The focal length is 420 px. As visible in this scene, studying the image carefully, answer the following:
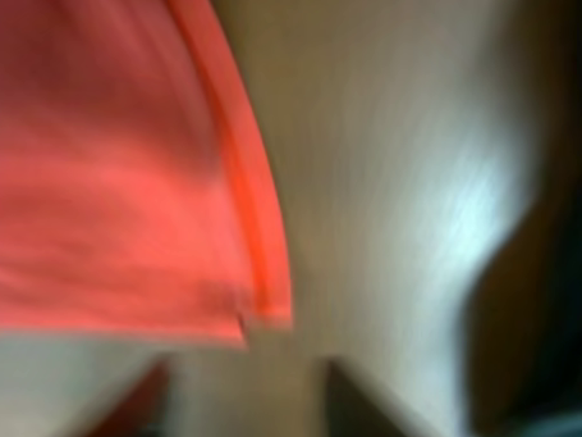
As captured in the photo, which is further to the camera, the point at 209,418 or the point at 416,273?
the point at 209,418

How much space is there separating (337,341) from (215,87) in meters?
0.125

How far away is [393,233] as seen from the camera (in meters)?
0.152

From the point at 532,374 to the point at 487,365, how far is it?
0.033 m

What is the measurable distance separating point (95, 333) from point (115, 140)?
117 millimetres

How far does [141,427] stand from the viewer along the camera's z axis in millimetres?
59

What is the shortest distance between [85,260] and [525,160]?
15.5 cm

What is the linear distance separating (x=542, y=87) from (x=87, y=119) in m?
0.129

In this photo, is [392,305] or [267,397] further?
[267,397]

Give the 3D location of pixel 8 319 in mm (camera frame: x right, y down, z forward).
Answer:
(-131, 47, 178)

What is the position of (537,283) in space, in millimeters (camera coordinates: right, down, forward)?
(89, 24, 160)

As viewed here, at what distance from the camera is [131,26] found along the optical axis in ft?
0.343

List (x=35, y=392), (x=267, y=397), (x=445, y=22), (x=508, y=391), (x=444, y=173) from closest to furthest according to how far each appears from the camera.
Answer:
(x=445, y=22), (x=444, y=173), (x=508, y=391), (x=267, y=397), (x=35, y=392)

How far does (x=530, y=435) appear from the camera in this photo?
153 mm

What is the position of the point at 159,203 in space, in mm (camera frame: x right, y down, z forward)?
(-44, -5, 135)

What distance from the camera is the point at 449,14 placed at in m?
0.111

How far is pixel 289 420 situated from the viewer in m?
0.231

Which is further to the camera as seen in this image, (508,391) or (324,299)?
(508,391)

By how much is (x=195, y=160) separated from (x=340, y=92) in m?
0.048

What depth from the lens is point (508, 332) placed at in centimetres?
17.6

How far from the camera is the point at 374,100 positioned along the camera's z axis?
125 millimetres

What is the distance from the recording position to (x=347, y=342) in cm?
18.8

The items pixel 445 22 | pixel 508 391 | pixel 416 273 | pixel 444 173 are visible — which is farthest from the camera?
pixel 508 391
